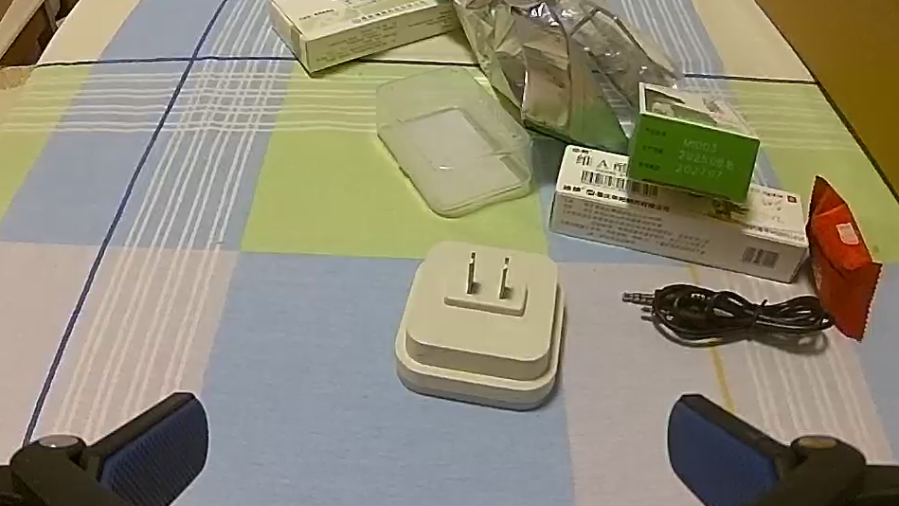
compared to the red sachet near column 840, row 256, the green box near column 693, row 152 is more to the left in this shot.
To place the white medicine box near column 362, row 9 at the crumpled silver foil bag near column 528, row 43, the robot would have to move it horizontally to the right in the image.
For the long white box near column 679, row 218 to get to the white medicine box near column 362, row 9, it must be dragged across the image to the left.
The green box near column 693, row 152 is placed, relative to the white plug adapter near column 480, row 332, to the right in this shot.
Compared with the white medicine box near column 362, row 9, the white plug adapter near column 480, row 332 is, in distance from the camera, closer.
